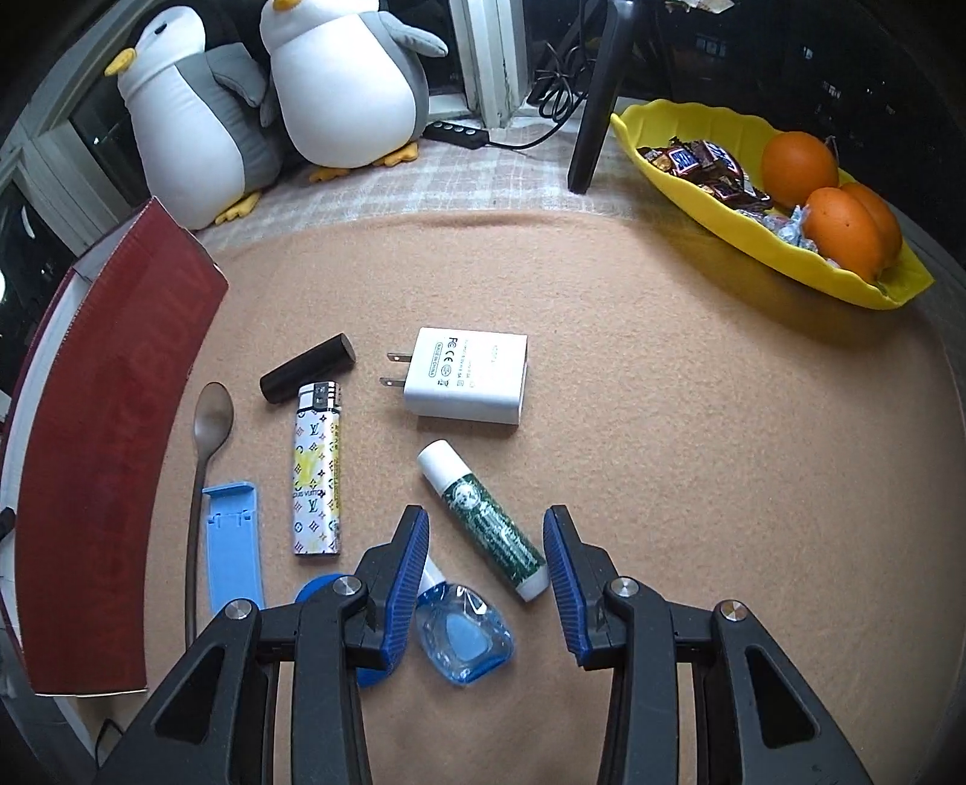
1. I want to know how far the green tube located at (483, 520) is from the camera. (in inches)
5.2 inches
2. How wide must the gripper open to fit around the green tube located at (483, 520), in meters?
0.017 meters
